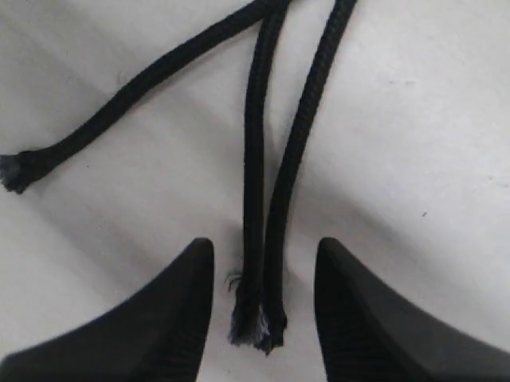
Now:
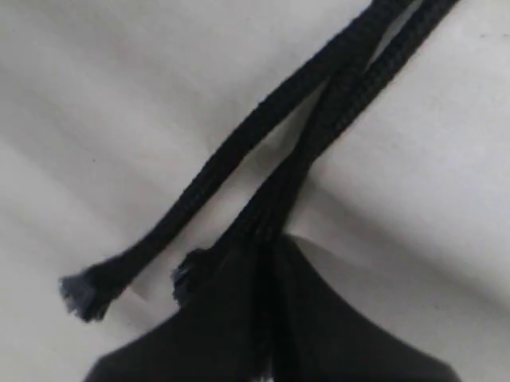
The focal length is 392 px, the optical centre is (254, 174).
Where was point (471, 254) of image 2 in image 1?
[367, 254]
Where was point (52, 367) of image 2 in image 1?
hidden
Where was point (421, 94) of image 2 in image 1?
[331, 138]
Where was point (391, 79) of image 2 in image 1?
[309, 127]
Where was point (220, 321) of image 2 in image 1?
on the gripper
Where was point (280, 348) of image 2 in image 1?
on the gripper
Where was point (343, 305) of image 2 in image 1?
on the gripper
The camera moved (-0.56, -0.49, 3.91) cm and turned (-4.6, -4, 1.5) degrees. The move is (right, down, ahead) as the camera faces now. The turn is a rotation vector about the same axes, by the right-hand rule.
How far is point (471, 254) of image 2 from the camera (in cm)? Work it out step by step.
In image 1: (367, 254)
Lens distortion: small
Corrected for the turn = (367, 254) rotated by (4.6, 4, -1.5) degrees = (397, 220)
Parallax in x = 397 - 471 = -74 px
Pixels from centre = 397 - 254 = 143 px
Depth = (focal length * move right - pixels from centre * move ahead) / parallax = (392 * (-0.56) - 143 * 3.91) / (-74) = (-219.52 - 559.13) / (-74) = -778.65 / (-74) = 10.5 cm
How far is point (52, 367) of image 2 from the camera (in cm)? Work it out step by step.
In image 1: hidden, so can't triangulate
Estimated depth ~ 15.9 cm
